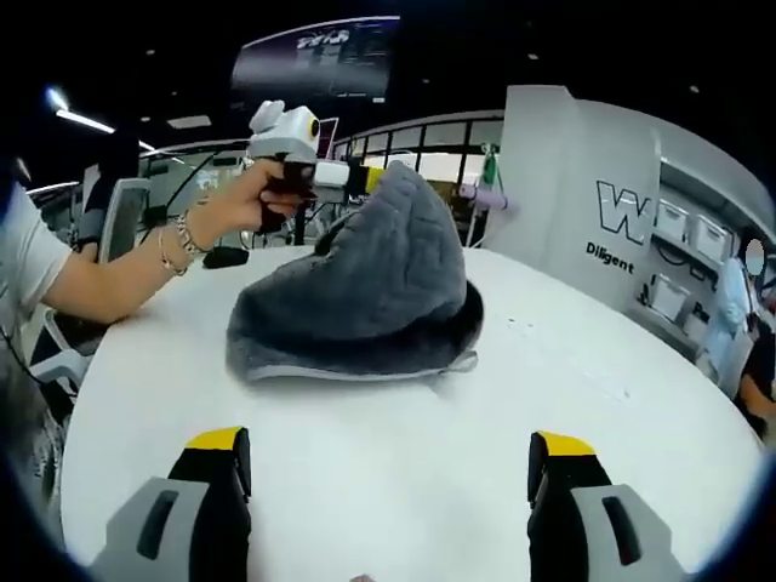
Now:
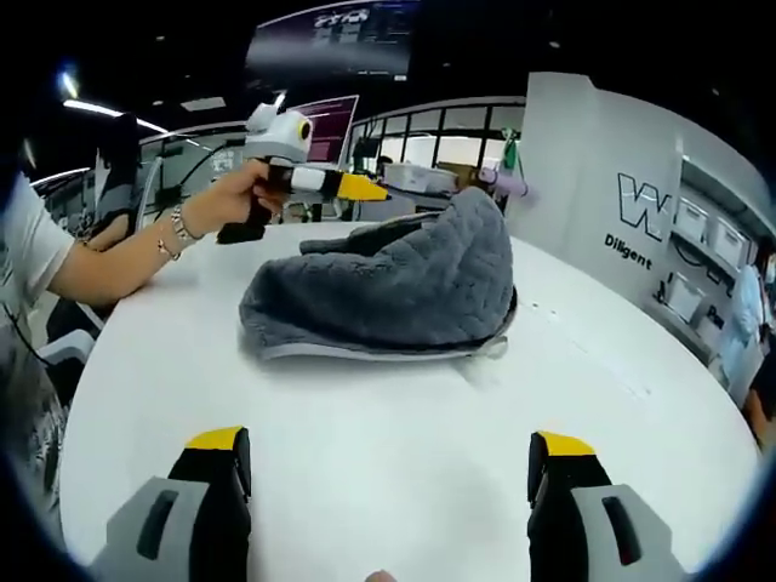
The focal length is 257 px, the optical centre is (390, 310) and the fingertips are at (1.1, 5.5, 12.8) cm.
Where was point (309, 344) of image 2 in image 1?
[291, 366]
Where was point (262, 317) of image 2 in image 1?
[247, 340]
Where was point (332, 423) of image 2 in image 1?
[315, 438]
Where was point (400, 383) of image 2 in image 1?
[379, 402]
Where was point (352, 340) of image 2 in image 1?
[329, 360]
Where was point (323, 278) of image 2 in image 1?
[290, 287]
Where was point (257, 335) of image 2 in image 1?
[243, 357]
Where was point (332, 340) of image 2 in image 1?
[311, 361]
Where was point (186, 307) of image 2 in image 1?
[173, 335]
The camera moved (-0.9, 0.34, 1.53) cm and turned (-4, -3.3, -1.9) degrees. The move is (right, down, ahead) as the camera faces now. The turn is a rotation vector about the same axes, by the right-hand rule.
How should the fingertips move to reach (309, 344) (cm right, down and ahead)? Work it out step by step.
Match in image 1: (291, 366)
Lens distortion: small
Corrected for the turn = (291, 366) rotated by (4, 3.3, 1.9) degrees = (307, 344)
Disparity in x = 307 - 309 = -2 px, too small to triangulate
Depth ≈ 17.0 cm
Right of the camera ≈ -5.6 cm
Down from the camera ≈ 2.4 cm
Offset = (right, down, depth) - fingertips = (-5.6, 2.4, 17.0) - (1.1, 5.5, 12.8) = (-6.7, -3.1, 4.2) cm
Would the fingertips close on that exact spot? no
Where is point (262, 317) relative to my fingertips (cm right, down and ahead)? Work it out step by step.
Match in image 1: (247, 340)
Lens distortion: too large to triangulate
Depth ≈ 17.8 cm
Right of the camera ≈ -9.7 cm
Down from the camera ≈ 0.5 cm
Offset = (right, down, depth) - fingertips = (-9.7, 0.5, 17.8) - (1.1, 5.5, 12.8) = (-10.8, -5.0, 5.0) cm
Would the fingertips close on that exact spot? no
